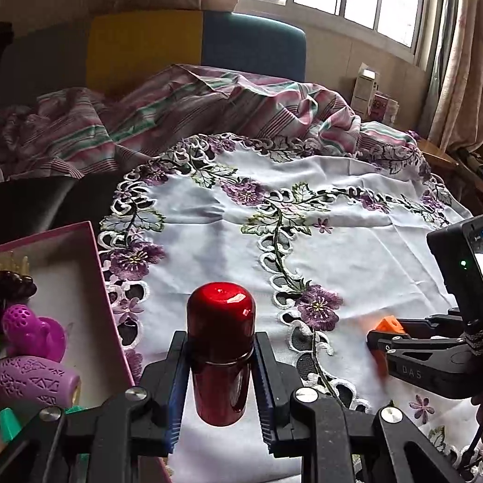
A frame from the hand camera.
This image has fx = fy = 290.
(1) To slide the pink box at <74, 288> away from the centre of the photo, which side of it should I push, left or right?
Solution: Right
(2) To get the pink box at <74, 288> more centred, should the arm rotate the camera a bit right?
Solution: No
